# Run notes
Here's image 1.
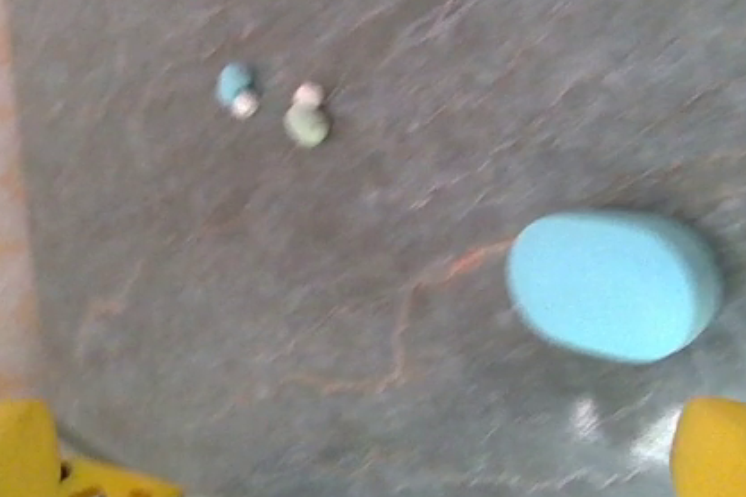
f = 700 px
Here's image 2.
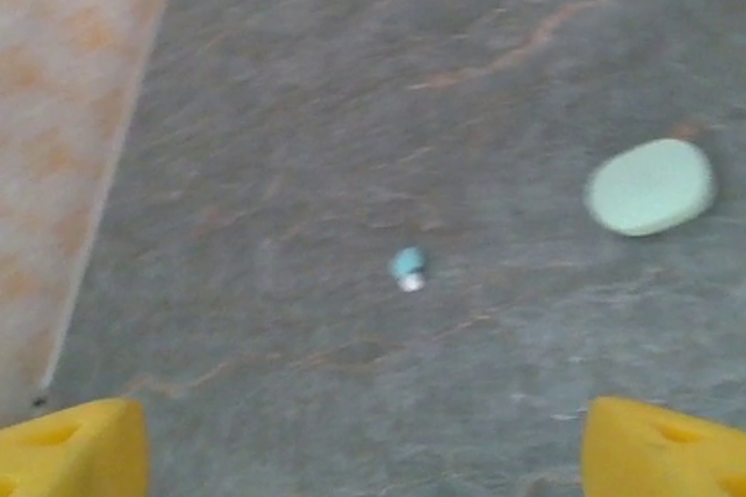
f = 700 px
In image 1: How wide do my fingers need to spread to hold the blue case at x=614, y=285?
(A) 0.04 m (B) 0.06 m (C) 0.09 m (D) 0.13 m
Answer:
(A) 0.04 m
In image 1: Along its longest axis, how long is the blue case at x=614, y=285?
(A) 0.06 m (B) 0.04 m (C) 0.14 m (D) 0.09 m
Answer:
(A) 0.06 m
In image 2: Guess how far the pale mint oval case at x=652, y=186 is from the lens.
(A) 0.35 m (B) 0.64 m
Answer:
(A) 0.35 m
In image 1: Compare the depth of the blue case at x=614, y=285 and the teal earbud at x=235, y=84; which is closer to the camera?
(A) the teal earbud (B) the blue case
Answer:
(B) the blue case
